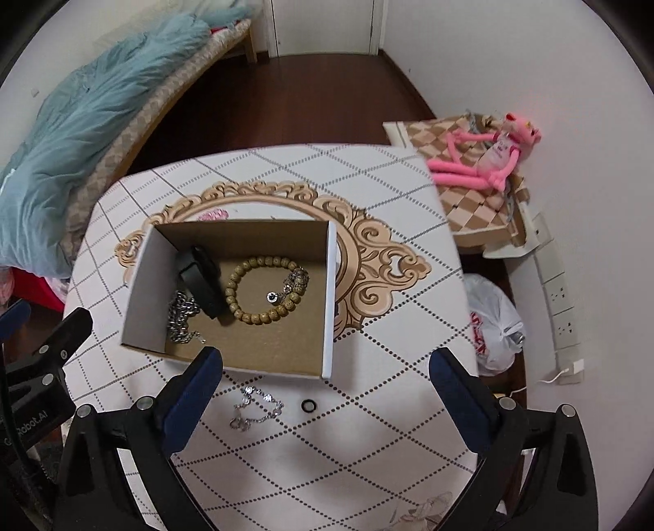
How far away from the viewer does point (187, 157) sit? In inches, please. Roughly 38.5 in.
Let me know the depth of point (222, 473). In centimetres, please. I'd estimate 17.6 cm.
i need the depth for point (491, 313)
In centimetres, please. It's roughly 52.5 cm from the lens.
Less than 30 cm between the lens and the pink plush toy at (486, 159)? No
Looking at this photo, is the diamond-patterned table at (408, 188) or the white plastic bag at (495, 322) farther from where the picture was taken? The white plastic bag is further away.
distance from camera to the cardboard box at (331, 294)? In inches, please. Somewhere near 6.8 in.
